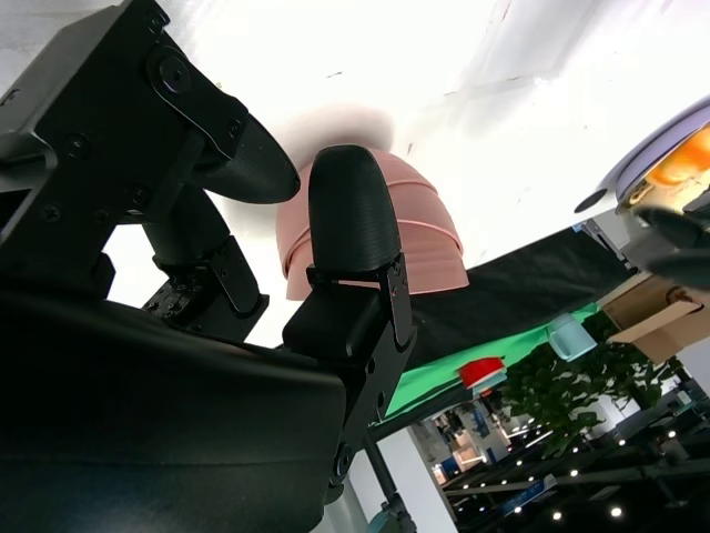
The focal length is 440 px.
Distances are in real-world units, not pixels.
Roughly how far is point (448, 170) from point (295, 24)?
0.775 ft

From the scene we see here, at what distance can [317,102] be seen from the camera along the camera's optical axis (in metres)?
0.27

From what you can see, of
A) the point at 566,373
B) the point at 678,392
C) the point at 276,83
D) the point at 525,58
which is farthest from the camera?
the point at 678,392

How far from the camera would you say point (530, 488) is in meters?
4.97

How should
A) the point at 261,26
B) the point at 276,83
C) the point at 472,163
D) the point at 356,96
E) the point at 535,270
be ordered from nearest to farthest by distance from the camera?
the point at 261,26 → the point at 276,83 → the point at 356,96 → the point at 472,163 → the point at 535,270

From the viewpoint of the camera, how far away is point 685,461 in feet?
13.97

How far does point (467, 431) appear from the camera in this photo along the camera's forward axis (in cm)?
533.5

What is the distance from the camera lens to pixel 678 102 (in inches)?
21.84

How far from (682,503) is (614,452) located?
2.413ft

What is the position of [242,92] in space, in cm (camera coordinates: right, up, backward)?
(-6.3, 9.6, -23.6)

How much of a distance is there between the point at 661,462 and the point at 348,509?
13.914 ft

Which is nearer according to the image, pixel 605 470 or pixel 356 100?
pixel 356 100

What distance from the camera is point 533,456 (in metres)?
5.09

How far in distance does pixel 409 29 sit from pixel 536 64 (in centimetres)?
14.4

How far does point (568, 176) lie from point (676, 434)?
5261 millimetres

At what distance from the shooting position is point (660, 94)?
50.8cm

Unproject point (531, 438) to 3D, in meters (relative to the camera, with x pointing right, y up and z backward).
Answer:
(2.048, -1.986, -5.128)

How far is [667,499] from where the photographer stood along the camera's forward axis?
4.25 m

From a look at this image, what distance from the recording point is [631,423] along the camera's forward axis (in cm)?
473.3

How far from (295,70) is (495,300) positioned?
79.5cm

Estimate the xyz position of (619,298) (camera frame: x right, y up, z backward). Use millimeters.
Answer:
(1210, -132, -2010)

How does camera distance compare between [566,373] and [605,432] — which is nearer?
[566,373]

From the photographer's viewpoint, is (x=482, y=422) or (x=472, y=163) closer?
(x=472, y=163)
